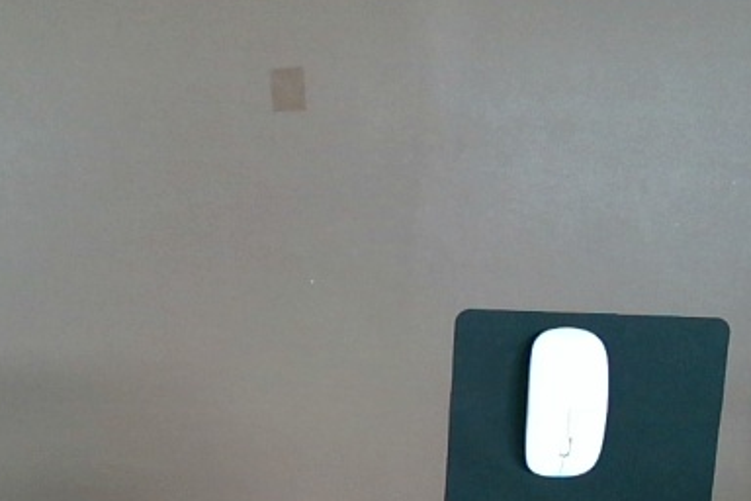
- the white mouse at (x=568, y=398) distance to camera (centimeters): 55.2
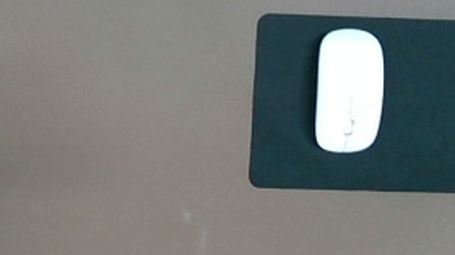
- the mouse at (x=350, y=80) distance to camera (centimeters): 55.5
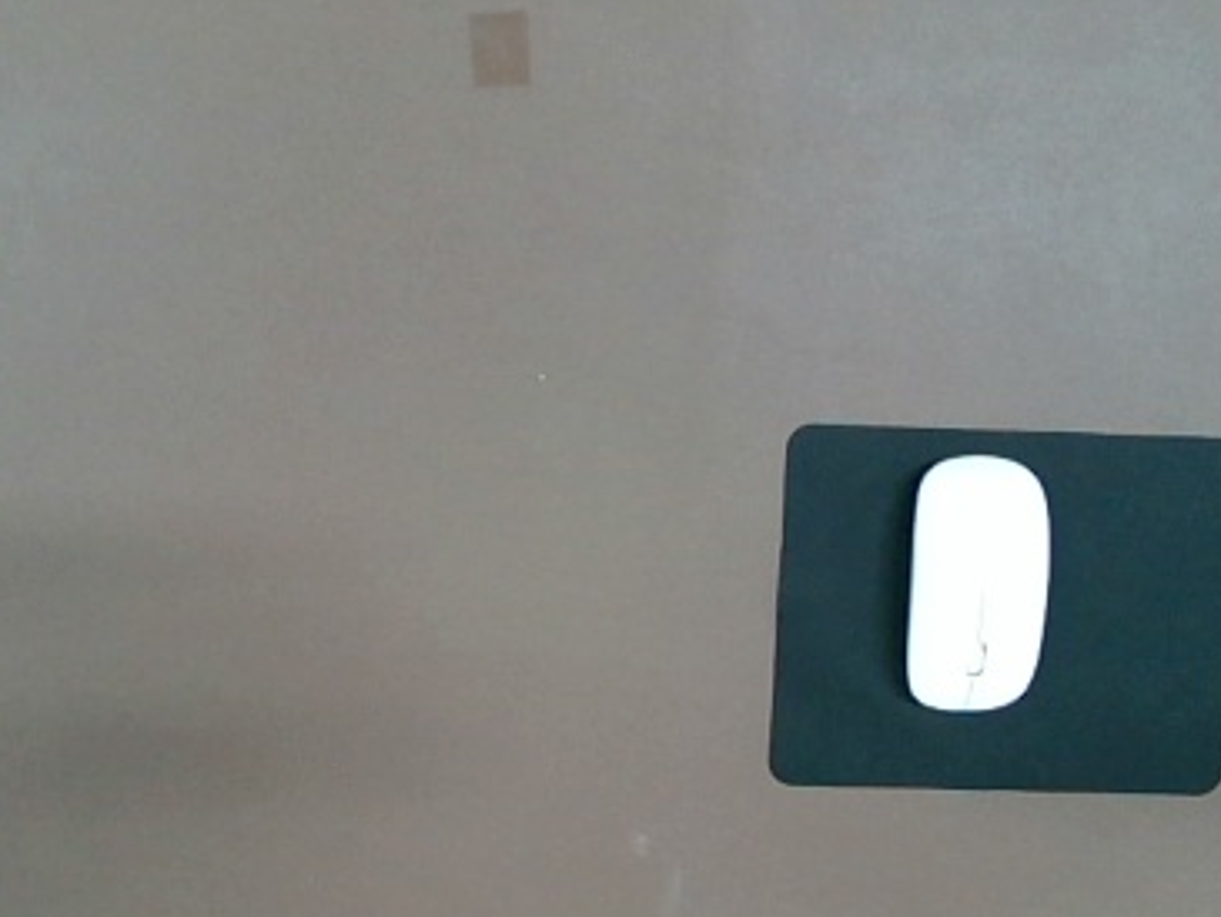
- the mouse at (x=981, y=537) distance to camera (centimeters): 55.0
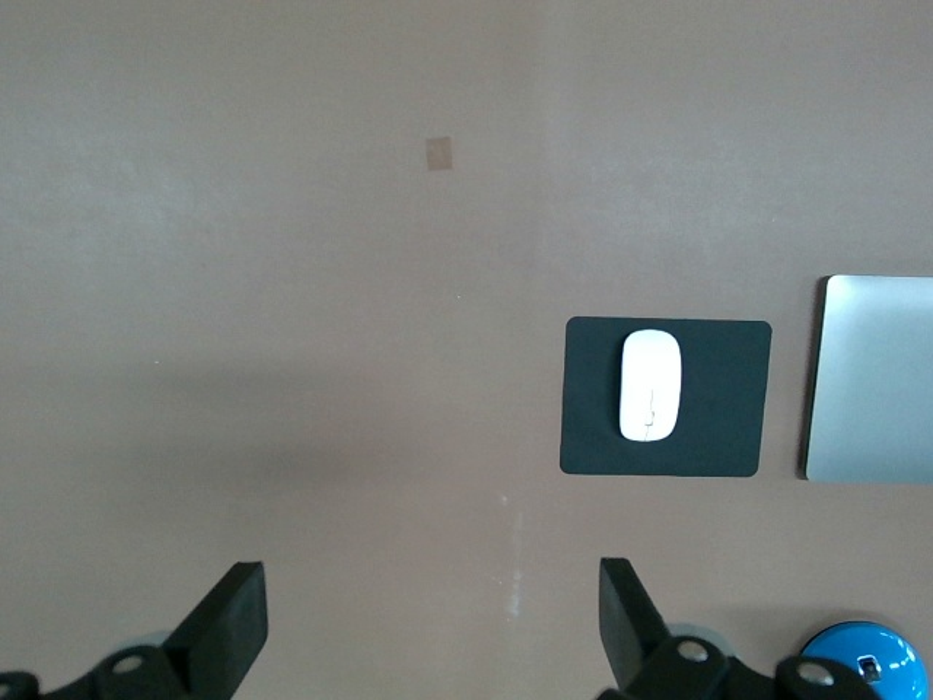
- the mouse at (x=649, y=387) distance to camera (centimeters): 55.0
